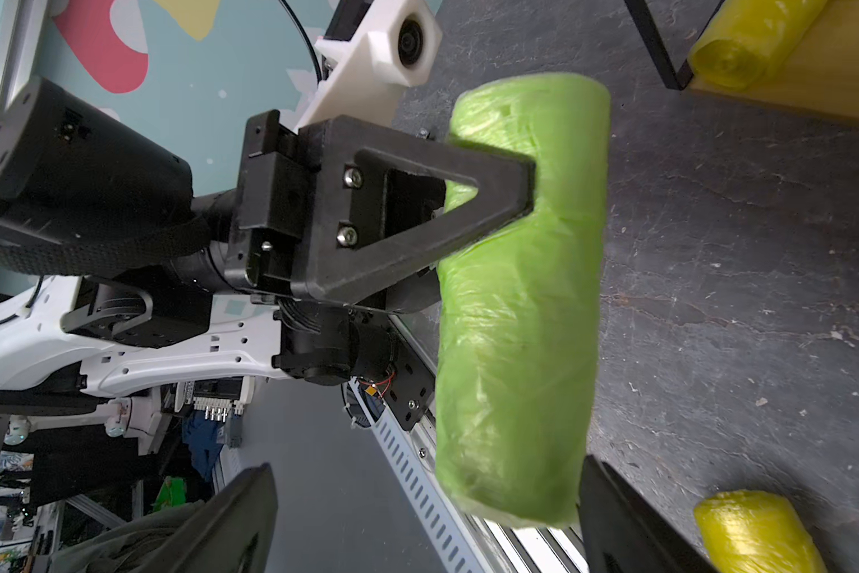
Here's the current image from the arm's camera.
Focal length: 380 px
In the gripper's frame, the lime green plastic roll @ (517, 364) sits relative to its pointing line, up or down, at 0.7 inches up.
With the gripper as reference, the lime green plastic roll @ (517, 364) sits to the right.
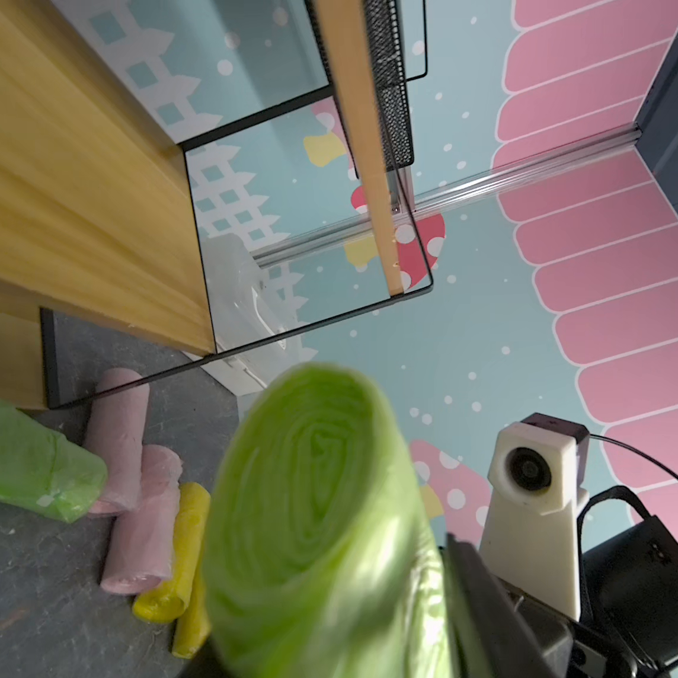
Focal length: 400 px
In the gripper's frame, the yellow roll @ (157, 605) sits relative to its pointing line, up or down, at 12.2 inches down.
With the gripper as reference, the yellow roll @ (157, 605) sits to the left.
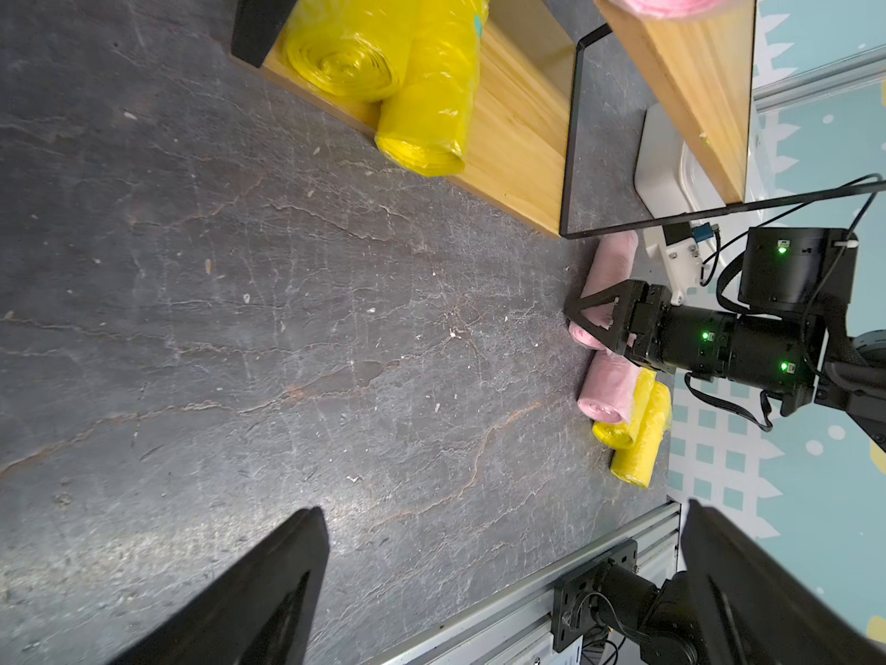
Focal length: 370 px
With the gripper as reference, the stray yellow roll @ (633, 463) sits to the right.
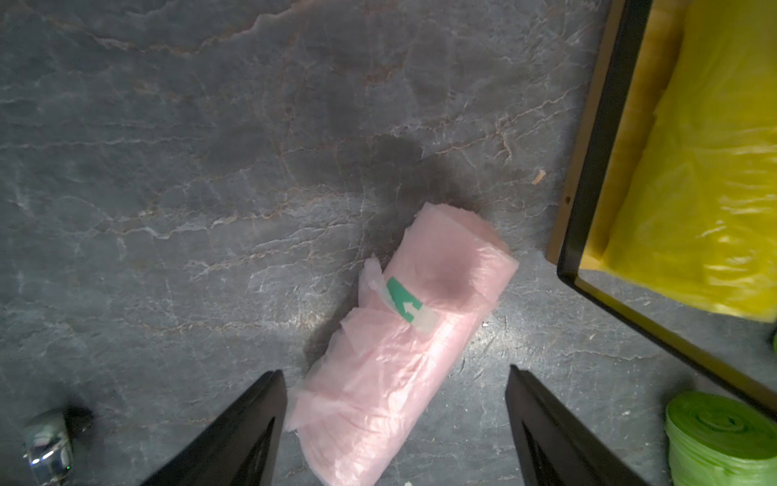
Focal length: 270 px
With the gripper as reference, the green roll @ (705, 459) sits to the right.
